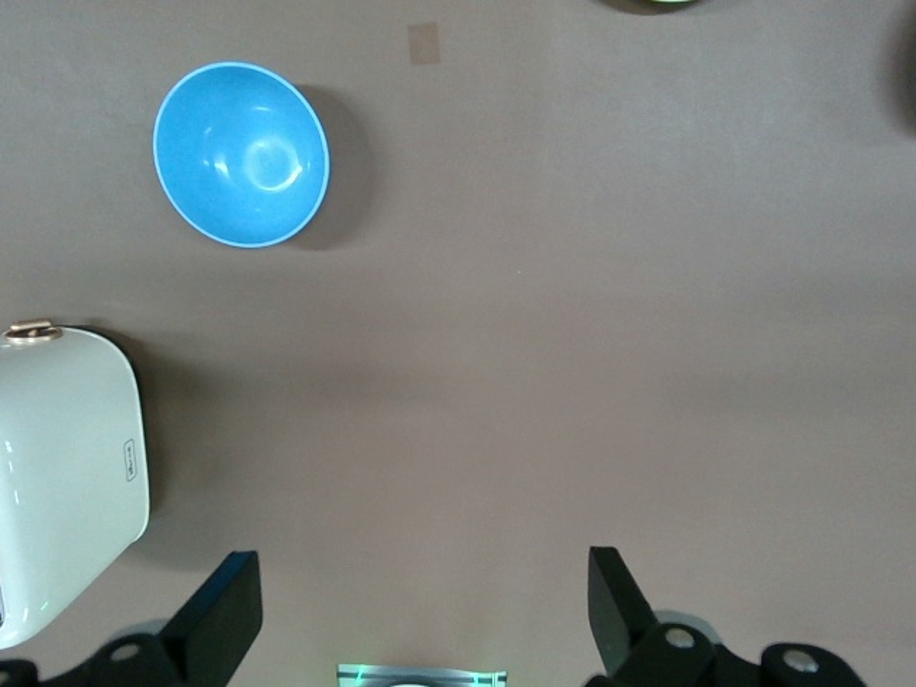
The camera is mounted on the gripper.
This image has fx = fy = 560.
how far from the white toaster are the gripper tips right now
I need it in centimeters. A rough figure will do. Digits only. 41
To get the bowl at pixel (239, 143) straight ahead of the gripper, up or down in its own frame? up
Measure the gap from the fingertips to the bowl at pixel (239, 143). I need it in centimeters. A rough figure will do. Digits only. 41
